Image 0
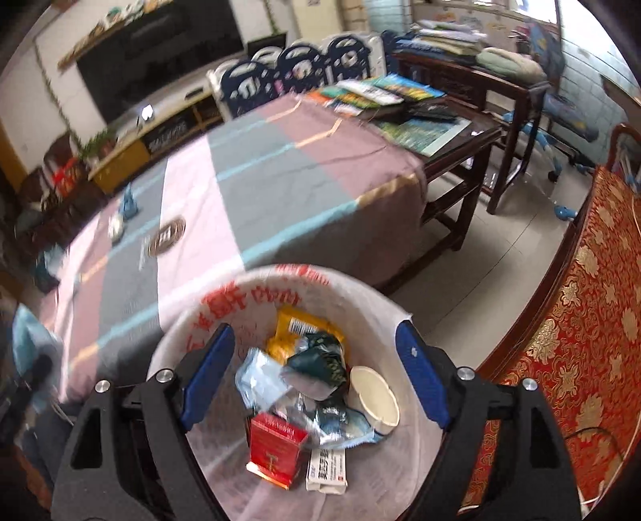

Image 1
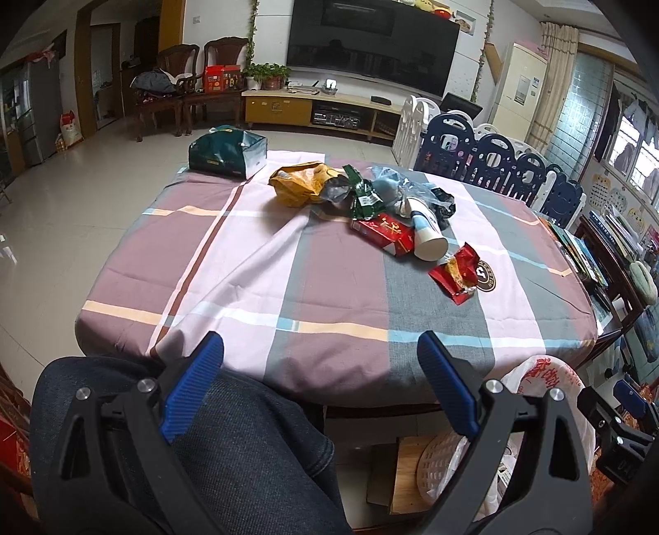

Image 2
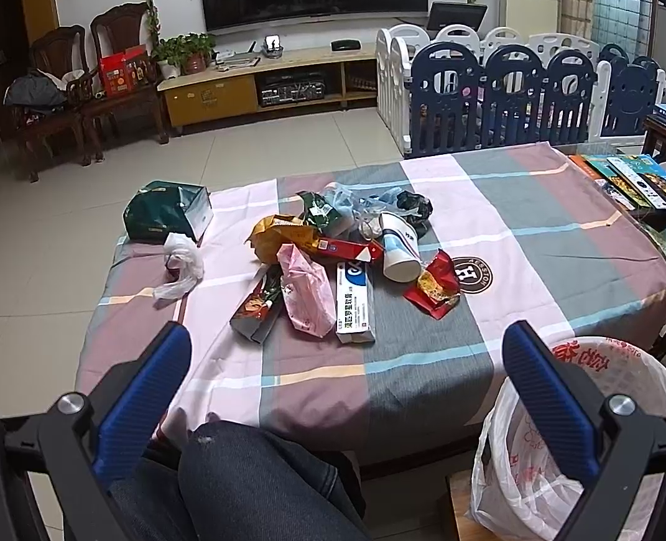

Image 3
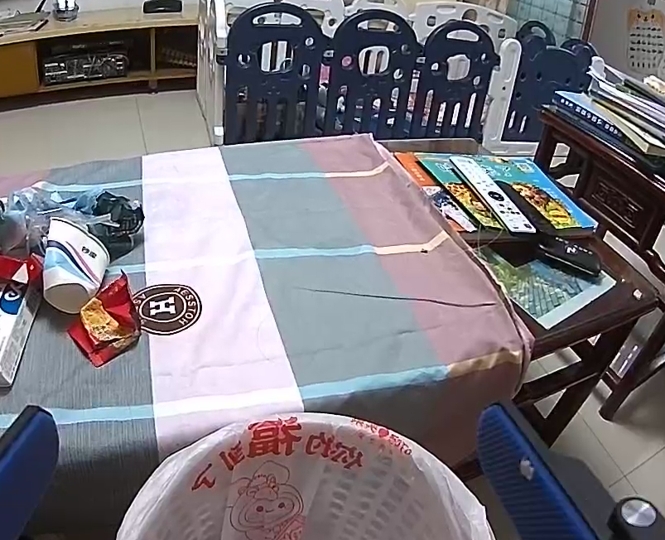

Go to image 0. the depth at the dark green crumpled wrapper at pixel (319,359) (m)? 0.206 meters
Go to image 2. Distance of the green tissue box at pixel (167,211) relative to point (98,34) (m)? 2.657 meters
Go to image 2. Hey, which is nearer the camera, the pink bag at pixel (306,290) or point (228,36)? the pink bag at pixel (306,290)
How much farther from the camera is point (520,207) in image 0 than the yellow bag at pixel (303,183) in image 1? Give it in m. 0.426 meters
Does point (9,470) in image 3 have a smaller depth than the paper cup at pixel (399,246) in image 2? yes
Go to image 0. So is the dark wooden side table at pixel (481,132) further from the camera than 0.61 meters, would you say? no
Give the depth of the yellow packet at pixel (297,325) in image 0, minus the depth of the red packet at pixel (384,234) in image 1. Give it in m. -0.086 meters
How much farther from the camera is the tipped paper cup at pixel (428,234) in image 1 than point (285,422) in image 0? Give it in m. 0.116 meters
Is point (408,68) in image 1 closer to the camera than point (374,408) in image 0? no
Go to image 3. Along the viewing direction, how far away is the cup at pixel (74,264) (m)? 0.475 meters
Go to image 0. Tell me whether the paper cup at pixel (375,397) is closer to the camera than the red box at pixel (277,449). no
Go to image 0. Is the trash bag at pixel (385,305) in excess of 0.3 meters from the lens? no
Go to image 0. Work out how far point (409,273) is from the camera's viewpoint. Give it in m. 0.674 meters
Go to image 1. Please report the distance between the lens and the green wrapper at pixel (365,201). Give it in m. 0.379 meters
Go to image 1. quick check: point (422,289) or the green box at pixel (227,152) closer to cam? point (422,289)
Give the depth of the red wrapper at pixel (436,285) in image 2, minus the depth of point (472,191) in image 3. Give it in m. -0.244 meters
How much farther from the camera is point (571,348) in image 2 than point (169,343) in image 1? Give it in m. 0.201 meters
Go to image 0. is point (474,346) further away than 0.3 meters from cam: yes
